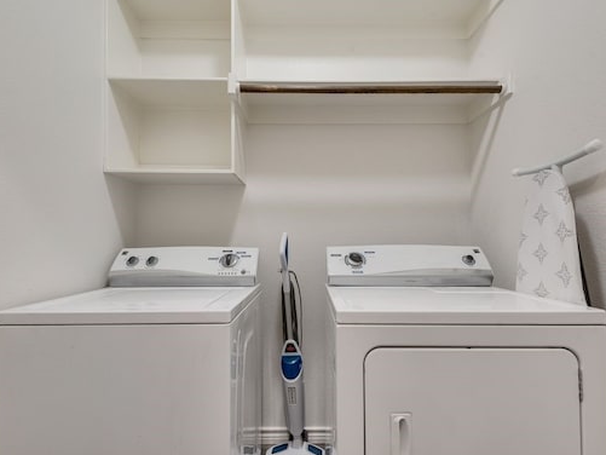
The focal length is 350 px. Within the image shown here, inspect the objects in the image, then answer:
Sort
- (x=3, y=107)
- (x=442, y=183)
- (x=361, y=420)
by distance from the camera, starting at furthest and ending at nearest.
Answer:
(x=442, y=183), (x=3, y=107), (x=361, y=420)

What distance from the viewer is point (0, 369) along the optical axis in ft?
2.80

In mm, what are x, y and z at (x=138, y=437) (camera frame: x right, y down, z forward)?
(-400, 511, 830)

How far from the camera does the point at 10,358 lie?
85 centimetres

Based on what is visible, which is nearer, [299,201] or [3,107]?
[3,107]

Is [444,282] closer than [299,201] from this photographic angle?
Yes

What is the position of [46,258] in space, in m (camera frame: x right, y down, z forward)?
(-0.85, 0.10, 1.15)

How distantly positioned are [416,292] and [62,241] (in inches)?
51.5

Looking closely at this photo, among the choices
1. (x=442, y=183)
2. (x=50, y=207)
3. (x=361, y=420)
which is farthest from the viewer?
(x=442, y=183)

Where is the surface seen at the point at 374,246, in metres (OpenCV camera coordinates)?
(0.34, 0.09, 1.64)

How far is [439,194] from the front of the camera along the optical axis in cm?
188

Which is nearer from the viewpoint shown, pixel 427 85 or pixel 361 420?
pixel 361 420

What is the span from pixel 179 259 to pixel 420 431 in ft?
3.98

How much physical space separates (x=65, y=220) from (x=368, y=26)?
1.72 m

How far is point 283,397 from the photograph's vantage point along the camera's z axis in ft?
5.86

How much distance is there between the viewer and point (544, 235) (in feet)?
3.56

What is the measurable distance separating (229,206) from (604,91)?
1556mm

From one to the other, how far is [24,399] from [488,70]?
2137mm

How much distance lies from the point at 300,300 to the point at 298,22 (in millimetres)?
1471

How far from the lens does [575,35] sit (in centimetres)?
110

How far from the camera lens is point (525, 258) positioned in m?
1.18

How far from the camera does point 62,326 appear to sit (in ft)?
2.82

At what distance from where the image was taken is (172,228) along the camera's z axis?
1.89m
